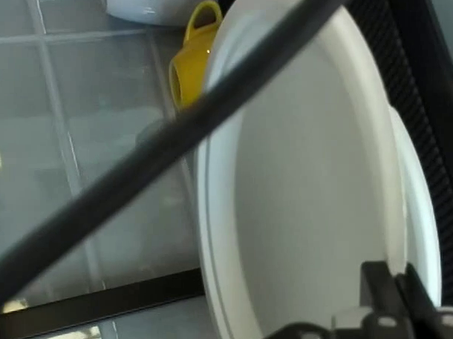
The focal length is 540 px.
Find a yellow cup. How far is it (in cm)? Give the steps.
Pixel: (188, 63)
Edge pixels: (176, 107), (208, 0)
Span in pixels = sqrt((208 - 176)^2 + (107 - 0)^2) = 112 px
True span ≈ 10.0 cm
Depth = focal length * true span / span in pixels = 540 * 10.0 / 112 = 48.2 cm
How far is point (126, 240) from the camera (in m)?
0.52
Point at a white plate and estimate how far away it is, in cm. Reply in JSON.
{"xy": [301, 191], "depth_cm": 23.0}
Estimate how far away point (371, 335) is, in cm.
12.1
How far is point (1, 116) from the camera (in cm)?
51.6
